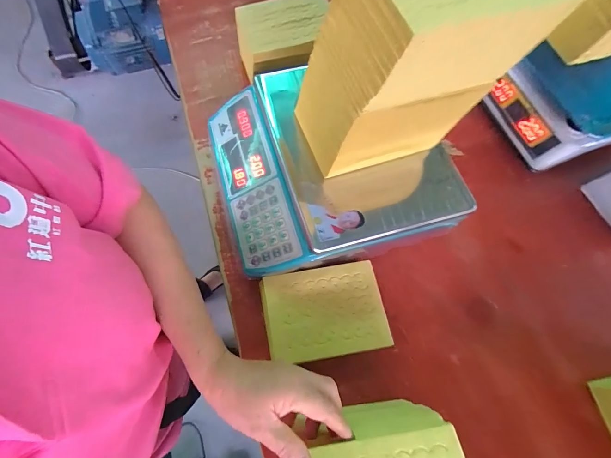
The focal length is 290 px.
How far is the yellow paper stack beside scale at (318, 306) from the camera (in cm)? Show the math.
Opposite edges: (264, 323), (382, 301)
Physical span ≈ 17.2 cm
Span in the image = √((382 - 264)² + (323 - 301)²) = 120 px
Depth = focal length · physical span / span in the image = 290 · 17.2 / 120 = 41.6 cm
